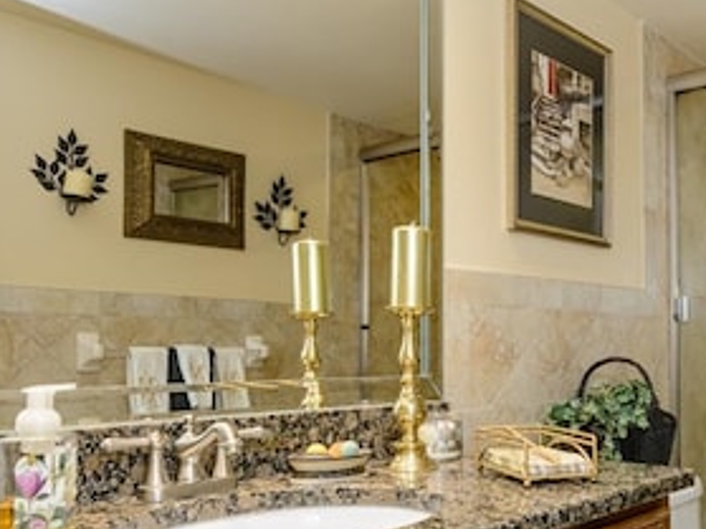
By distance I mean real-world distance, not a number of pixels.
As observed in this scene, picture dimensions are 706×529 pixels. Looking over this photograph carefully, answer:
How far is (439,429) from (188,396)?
1.54ft

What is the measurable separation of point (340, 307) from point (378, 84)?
494 mm

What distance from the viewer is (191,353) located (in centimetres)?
135

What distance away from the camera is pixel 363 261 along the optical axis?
5.25 ft

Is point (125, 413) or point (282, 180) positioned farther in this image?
point (282, 180)

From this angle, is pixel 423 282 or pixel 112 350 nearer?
pixel 112 350

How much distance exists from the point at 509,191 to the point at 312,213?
1.90 ft

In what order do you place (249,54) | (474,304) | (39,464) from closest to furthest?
1. (39,464)
2. (249,54)
3. (474,304)

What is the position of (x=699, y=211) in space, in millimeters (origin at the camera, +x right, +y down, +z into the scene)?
(1176, -189, 2490)

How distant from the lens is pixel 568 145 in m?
2.07

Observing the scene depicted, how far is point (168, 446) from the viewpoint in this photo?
1.21m

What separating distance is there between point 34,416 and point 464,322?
3.27 feet

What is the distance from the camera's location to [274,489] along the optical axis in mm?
1216

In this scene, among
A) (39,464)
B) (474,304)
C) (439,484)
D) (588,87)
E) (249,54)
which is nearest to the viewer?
(39,464)

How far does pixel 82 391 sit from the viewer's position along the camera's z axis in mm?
1237

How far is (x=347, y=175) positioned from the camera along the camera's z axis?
162cm

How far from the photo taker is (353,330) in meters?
1.58

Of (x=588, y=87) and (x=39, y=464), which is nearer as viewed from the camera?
(x=39, y=464)

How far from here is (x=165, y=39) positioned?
1.41 meters

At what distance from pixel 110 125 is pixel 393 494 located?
71cm

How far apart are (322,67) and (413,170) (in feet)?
0.92

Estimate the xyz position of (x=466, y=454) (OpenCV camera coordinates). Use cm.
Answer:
(24, 41, 161)

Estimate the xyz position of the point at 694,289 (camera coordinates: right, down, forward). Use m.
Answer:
(1.15, 0.08, 2.45)
